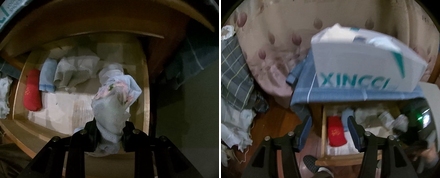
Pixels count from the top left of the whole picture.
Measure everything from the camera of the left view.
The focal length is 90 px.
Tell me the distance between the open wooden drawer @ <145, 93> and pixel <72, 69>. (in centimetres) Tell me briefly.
The open wooden drawer @ <145, 93> and pixel <72, 69> sit about 17.0 cm from each other.
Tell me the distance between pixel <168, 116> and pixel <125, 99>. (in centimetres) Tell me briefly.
Pixel <168, 116> and pixel <125, 99> sit about 24.0 cm from each other.
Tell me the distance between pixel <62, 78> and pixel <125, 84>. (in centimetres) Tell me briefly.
Pixel <62, 78> and pixel <125, 84> sit about 17.5 cm from each other.
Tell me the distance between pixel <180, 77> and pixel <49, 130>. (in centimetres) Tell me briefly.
Pixel <180, 77> and pixel <49, 130> sit about 32.7 cm from each other.
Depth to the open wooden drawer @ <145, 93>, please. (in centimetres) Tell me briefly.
The estimated depth of the open wooden drawer @ <145, 93> from the camera is 14.8 cm.
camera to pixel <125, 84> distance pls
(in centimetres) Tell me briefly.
From the viewpoint of this photo, pixel <125, 84> is 9.4 cm away.
